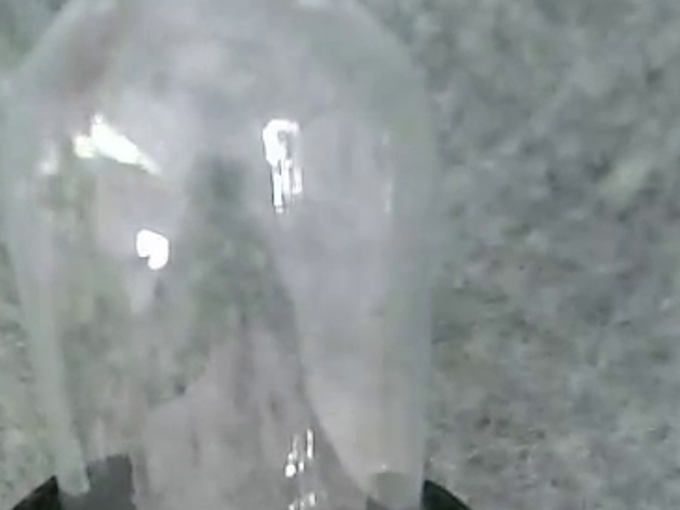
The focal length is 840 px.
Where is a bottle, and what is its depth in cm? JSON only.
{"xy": [218, 159], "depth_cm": 10.5}
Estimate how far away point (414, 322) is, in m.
0.118
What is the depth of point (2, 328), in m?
0.126
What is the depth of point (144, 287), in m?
0.113
